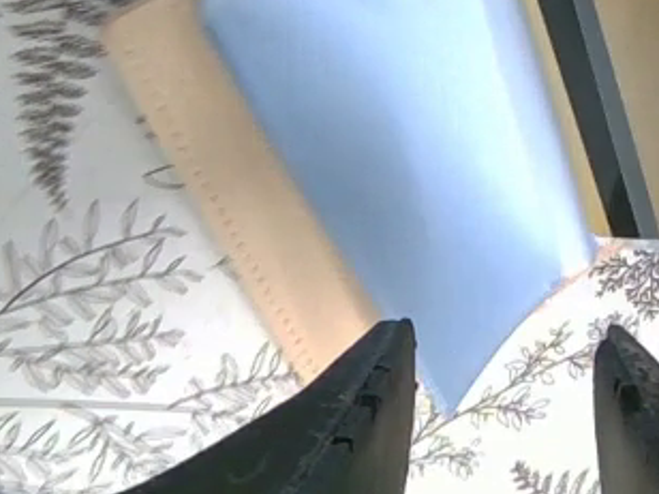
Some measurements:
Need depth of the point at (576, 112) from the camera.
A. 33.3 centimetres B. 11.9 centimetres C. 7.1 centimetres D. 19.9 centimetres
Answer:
D
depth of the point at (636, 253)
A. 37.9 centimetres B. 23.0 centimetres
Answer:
B
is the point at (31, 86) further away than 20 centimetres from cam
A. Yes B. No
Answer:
B
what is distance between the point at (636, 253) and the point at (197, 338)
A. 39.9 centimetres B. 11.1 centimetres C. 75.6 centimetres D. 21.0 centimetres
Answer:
B
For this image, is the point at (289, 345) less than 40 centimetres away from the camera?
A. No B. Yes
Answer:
B
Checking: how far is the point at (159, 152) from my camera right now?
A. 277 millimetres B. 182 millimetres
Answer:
B
